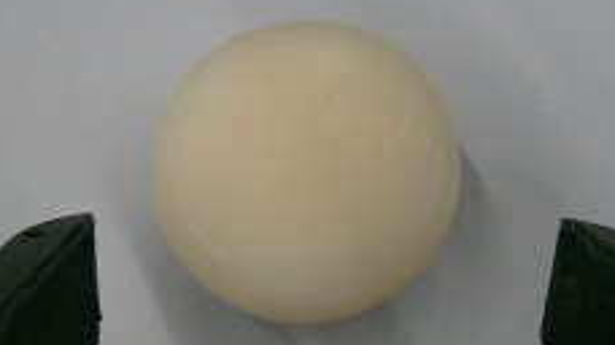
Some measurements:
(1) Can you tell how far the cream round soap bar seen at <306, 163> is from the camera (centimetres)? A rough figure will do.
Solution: That's 12 centimetres.
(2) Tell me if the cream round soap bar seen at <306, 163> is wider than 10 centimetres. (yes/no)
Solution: No.
